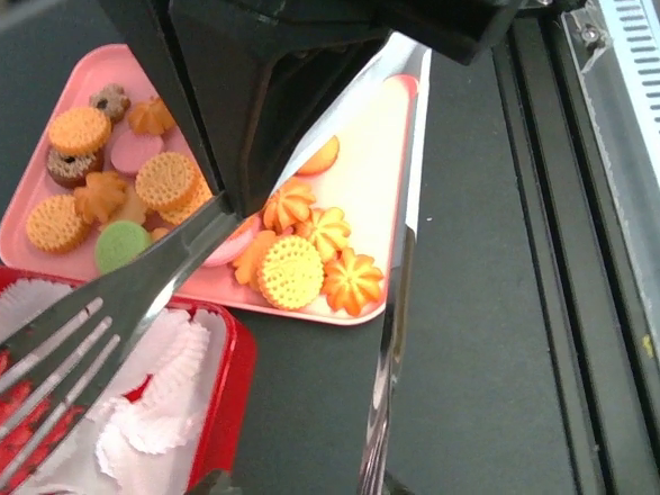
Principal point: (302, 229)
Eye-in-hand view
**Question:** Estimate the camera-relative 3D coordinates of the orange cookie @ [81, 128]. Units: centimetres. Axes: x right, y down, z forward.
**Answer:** (-17.5, -7.9, 38.6)

